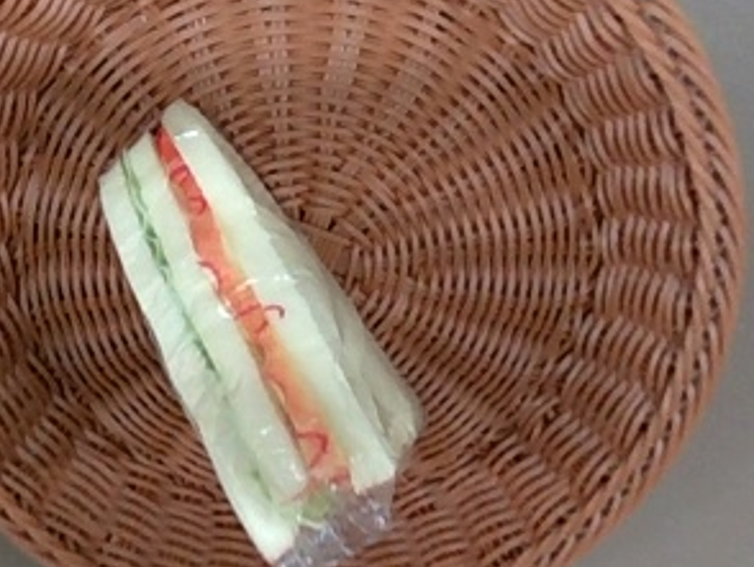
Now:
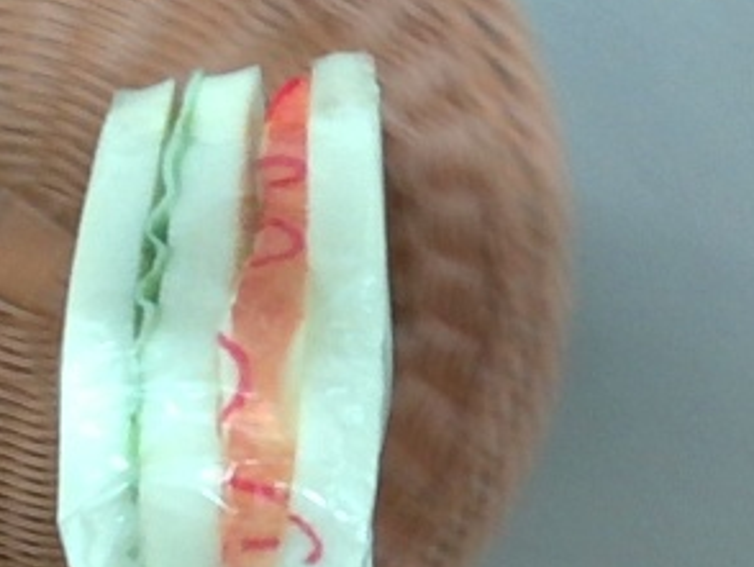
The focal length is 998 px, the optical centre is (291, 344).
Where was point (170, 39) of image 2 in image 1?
[365, 66]
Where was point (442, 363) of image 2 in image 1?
[647, 249]
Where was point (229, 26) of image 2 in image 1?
[408, 41]
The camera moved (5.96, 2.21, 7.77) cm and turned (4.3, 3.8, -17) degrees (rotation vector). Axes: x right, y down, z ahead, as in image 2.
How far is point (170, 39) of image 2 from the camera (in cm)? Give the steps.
Same point in image 1: (365, 66)
Lens distortion: small
With the camera's turn undone = (365, 66) rotated by (-4.3, -3.8, 17) degrees = (364, 169)
Parallax in x = 364 - 170 = 194 px
Pixels from centre = 364 - 291 = 73 px
Depth = (focal length * move right - pixels from centre * move ahead) / parallax = (998 * 5.96 - 73 * 7.77) / 194 = (5948.08 - 567.21) / 194 = 5380.87 / 194 = 27.7 cm
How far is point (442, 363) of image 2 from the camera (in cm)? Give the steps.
Same point in image 1: (647, 249)
Lens distortion: small
With the camera's turn undone = (647, 249) rotated by (-4.3, -3.8, 17) degrees = (576, 420)
Parallax in x = 576 - 442 = 134 px
Pixels from centre = 576 - 291 = 285 px
Depth = (focal length * move right - pixels from centre * move ahead) / parallax = (998 * 5.96 - 285 * 7.77) / 134 = (5948.08 - 2214.45) / 134 = 3733.63 / 134 = 27.9 cm
